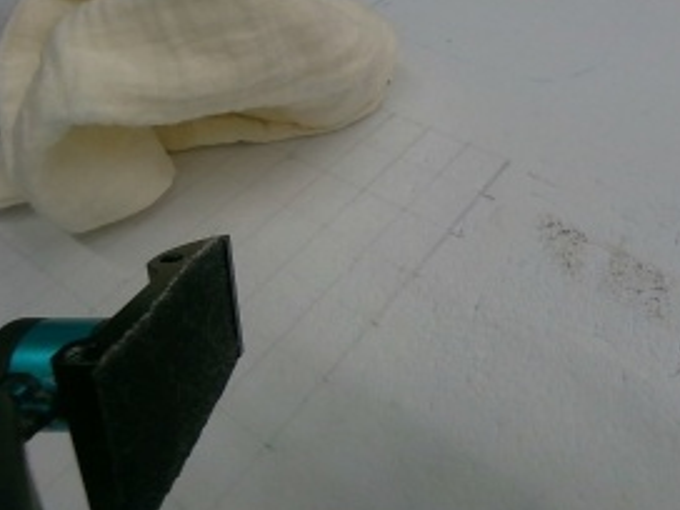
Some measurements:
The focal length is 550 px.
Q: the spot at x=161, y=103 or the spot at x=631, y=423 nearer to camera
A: spot at x=631, y=423
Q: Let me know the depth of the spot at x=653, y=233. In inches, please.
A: 7.3
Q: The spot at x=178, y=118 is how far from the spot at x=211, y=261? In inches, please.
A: 3.7
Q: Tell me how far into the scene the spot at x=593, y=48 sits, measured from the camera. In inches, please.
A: 10.6
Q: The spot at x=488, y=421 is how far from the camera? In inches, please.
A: 5.8
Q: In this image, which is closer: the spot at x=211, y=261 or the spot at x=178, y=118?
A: spot at x=211, y=261
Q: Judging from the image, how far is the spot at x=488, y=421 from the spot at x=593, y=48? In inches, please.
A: 8.6
